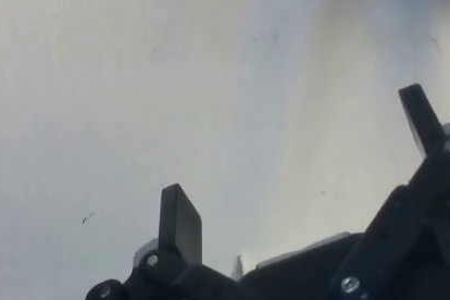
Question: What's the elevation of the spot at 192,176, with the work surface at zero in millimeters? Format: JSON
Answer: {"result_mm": 0}

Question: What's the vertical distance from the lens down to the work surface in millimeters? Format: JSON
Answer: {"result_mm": 529}

